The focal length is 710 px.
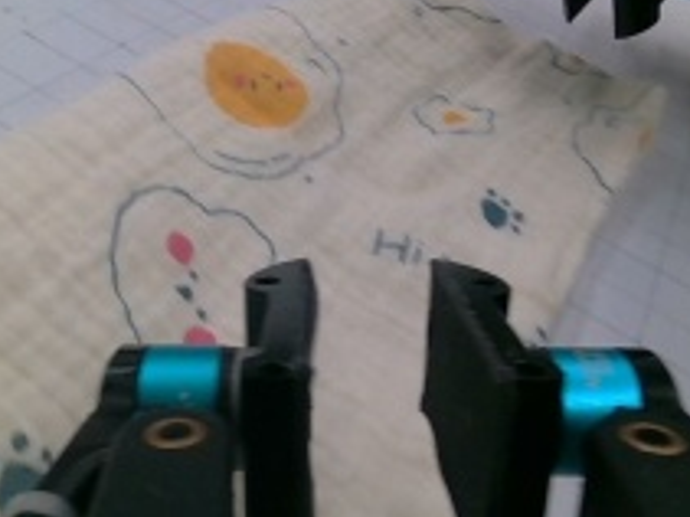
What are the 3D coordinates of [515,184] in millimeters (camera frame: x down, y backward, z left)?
(-25, -247, -57)

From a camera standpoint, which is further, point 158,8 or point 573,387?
point 158,8

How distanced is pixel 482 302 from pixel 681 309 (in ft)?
0.531

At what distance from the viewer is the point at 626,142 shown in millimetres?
286

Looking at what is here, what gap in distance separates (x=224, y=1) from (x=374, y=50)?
0.212 feet

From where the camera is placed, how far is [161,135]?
0.194 metres

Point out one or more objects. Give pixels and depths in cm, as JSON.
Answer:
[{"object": "cloth", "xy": [99, 224], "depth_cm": 16.6}]

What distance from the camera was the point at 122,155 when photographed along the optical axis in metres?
0.183

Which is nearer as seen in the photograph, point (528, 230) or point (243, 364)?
point (243, 364)

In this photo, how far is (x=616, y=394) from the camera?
0.258 ft

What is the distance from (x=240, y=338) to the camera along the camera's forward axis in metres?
0.167

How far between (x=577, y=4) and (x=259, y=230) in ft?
0.512

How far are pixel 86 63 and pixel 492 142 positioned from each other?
14.2 centimetres

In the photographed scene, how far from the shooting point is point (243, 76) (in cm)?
22.5

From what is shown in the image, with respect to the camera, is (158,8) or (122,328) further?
(158,8)

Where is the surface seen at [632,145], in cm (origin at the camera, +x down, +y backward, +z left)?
(-4.4, -28.6, -11.2)

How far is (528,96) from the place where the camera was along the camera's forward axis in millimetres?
289

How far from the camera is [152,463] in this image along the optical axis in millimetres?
63
